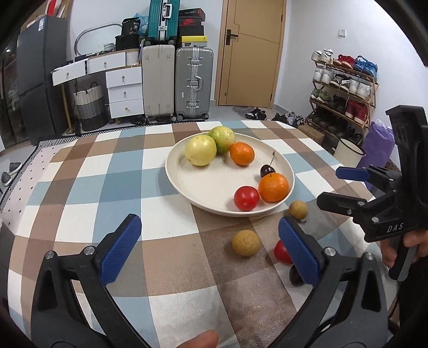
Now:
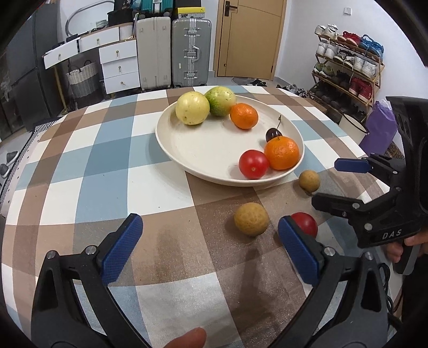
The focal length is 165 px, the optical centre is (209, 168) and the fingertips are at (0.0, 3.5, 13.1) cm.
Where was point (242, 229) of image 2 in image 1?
[238, 251]
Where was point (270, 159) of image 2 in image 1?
[262, 193]
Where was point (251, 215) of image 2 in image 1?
[245, 240]
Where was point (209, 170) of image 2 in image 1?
[210, 203]
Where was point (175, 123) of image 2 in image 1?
[181, 160]
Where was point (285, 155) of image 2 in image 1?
[276, 190]
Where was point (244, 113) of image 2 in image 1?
[242, 151]
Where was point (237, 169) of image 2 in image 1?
[233, 202]
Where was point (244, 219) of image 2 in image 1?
[239, 243]
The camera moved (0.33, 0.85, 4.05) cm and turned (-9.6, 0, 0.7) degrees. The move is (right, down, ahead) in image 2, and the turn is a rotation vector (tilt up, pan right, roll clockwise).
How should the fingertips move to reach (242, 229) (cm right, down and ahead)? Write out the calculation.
In image 1: (238, 251)
Lens distortion: too large to triangulate
Estimated depth ≈ 15.0 cm
Right of the camera ≈ 3.2 cm
Down from the camera ≈ 5.9 cm
Offset = (right, down, depth) - fingertips = (3.2, 5.9, 15.0) - (0.0, 3.5, 13.1) = (3.2, 2.4, 1.9) cm
Would the fingertips close on that exact spot? no
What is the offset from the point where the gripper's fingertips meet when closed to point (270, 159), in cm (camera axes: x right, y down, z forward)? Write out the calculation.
In image 1: (262, 193)
Lens distortion: small
With the camera's turn undone = (262, 193) rotated by (9.6, 0, -0.7) degrees = (262, 165)
Shift in x = 262 - 270 = -8 px, too small to triangulate
Estimated depth ≈ 21.3 cm
Right of the camera ≈ 8.2 cm
Down from the camera ≈ -1.1 cm
Offset = (right, down, depth) - fingertips = (8.2, -1.1, 21.3) - (0.0, 3.5, 13.1) = (8.2, -4.6, 8.2) cm
Would the fingertips close on that exact spot? no
